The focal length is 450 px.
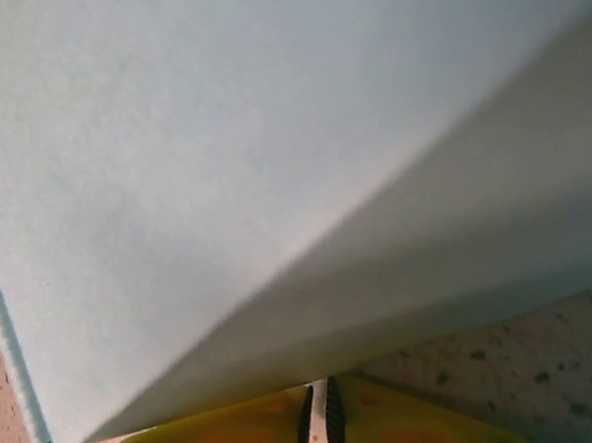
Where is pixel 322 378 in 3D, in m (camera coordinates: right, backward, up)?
(0.005, -0.090, -0.032)

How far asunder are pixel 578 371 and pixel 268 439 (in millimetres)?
47

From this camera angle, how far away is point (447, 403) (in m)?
0.077

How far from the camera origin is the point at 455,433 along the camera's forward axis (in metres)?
0.065

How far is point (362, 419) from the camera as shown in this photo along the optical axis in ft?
0.226

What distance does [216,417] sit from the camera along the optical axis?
0.071 metres

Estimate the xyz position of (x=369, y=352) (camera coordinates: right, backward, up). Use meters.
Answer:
(0.013, -0.079, -0.024)

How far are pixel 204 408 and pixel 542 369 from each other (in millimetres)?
54

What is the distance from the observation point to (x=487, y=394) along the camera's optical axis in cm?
7.2

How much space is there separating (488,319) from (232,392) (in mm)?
44

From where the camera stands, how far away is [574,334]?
0.208 ft

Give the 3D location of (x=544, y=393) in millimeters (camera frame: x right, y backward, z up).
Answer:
(39, -67, -27)

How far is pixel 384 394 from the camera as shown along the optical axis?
7.8 cm

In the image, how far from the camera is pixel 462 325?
72 millimetres

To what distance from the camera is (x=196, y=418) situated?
72mm
